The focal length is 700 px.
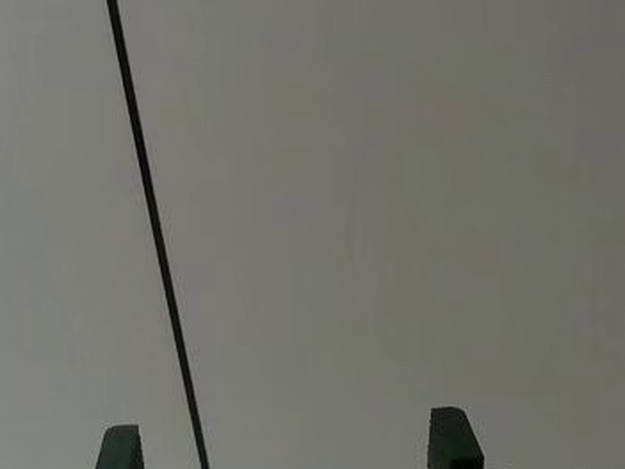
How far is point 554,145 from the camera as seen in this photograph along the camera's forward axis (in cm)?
31.0

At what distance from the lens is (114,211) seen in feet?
1.003

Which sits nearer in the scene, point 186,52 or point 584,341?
point 186,52

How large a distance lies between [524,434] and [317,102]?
0.663 feet

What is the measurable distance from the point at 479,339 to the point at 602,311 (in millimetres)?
59

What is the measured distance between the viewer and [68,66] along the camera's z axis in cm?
28.3

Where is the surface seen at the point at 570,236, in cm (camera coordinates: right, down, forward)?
(11.6, 0.1, 32.4)

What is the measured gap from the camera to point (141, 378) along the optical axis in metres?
0.338

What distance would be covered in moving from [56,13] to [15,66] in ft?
0.093

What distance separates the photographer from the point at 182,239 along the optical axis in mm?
313

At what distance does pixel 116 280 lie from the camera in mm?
318

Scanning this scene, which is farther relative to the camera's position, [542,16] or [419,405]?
[419,405]

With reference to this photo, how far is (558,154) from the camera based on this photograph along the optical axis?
1.022 feet

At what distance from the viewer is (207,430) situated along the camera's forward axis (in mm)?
352

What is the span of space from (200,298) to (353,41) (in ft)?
0.438

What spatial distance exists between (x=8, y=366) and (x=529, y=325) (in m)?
0.252

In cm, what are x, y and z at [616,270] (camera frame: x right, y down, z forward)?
(14.0, 1.7, 33.3)

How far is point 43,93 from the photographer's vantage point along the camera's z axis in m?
0.286

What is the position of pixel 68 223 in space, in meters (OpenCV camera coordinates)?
(-0.109, -0.005, 0.306)

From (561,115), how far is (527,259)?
0.218 feet
